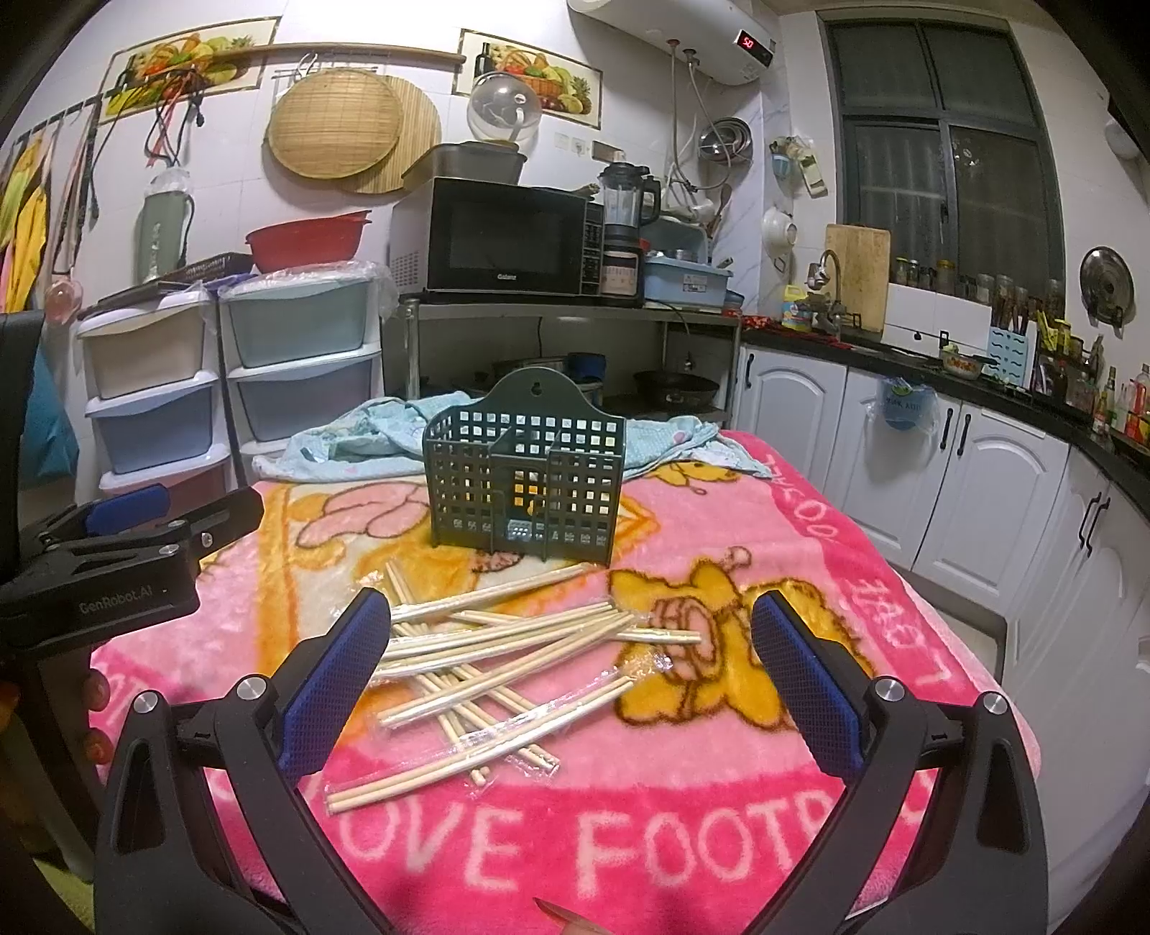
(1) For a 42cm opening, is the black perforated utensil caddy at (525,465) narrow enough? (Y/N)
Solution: Y
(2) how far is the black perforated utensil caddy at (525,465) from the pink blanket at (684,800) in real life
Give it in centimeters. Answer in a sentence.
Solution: As the crow flies, the pink blanket at (684,800) to the black perforated utensil caddy at (525,465) is 27.6cm.
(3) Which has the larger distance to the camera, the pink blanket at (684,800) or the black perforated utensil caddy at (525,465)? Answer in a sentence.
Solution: Comparing the black perforated utensil caddy at (525,465) and the pink blanket at (684,800), the more distant object is the black perforated utensil caddy.
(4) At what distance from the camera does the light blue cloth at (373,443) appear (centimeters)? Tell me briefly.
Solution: The depth of the light blue cloth at (373,443) is 58.5cm.
